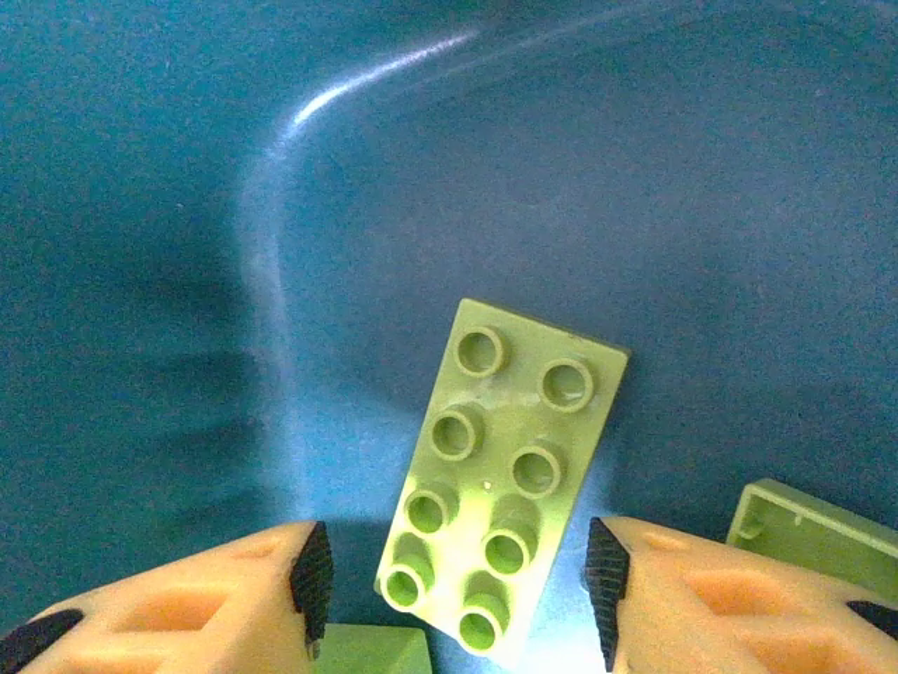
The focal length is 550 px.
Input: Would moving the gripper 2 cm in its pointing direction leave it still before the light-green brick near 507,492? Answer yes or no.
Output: no
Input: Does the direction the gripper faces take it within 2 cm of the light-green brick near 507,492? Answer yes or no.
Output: yes
